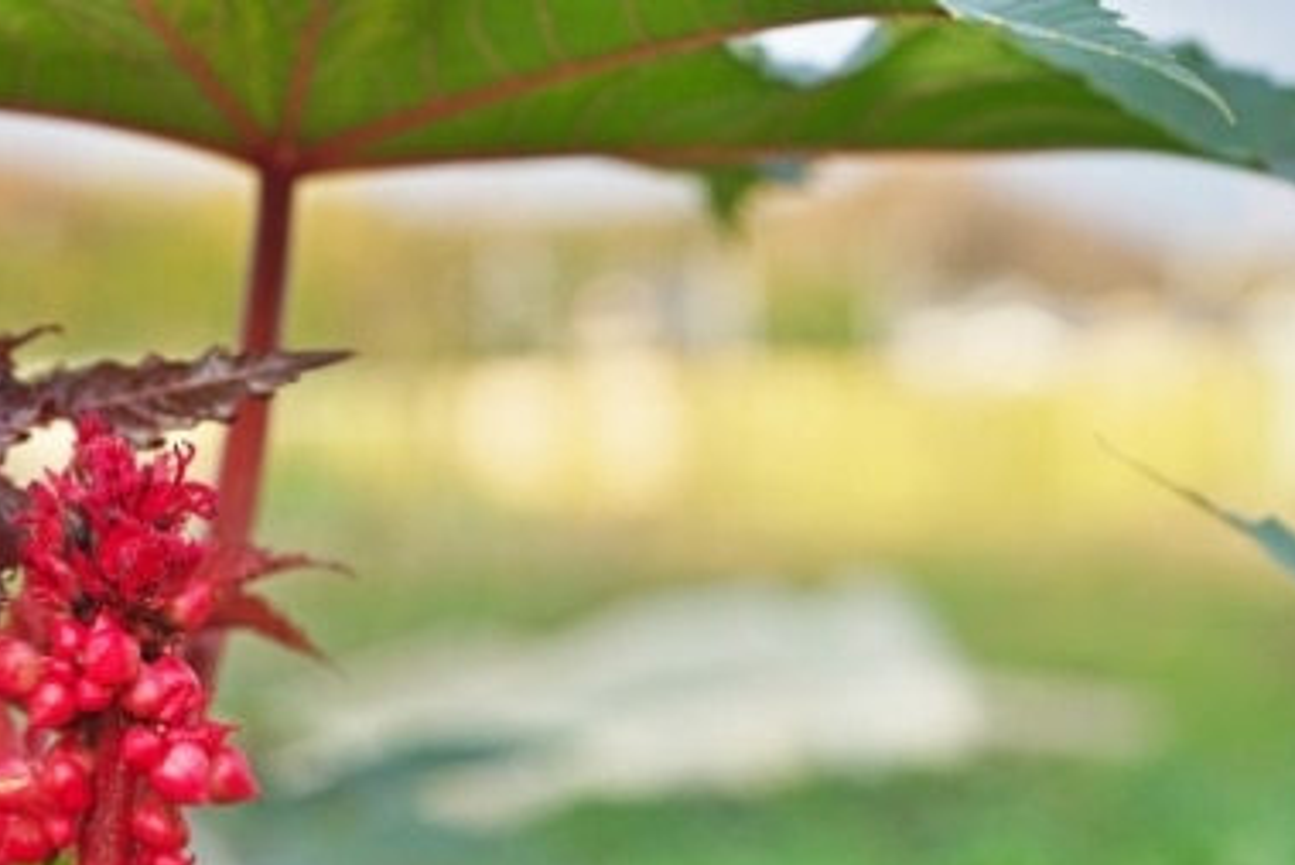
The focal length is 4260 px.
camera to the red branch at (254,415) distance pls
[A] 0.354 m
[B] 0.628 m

B

